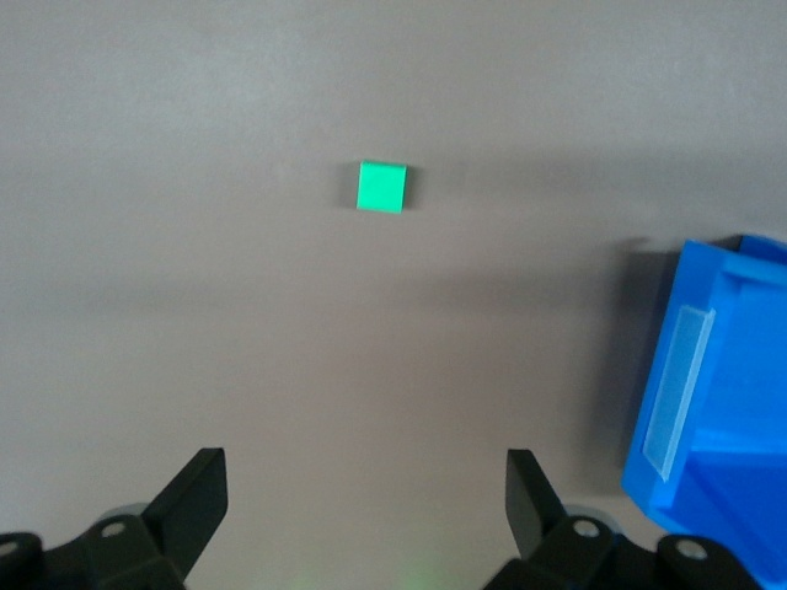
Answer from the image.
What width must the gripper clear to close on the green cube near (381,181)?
3.4 cm
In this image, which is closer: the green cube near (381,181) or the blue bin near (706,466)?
The green cube
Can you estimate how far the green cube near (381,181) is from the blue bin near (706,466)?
41.8 cm
